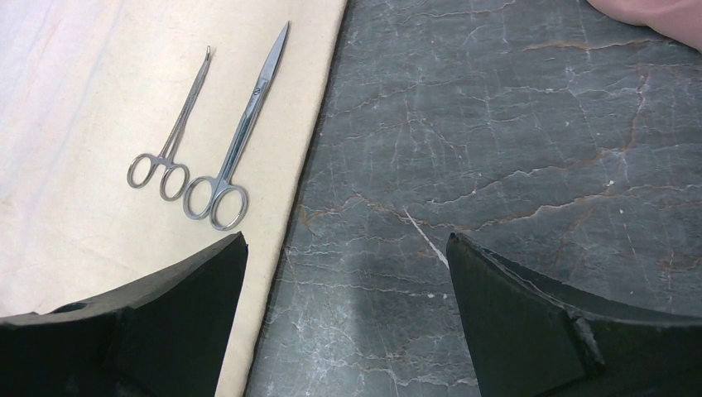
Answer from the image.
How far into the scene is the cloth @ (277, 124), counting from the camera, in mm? 245 mm.
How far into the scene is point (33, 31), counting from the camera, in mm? 396 mm.
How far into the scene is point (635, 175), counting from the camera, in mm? 170 mm.
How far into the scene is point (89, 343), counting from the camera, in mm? 60 mm.
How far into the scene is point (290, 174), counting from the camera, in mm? 230 mm.
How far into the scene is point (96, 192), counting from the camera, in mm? 290 mm.
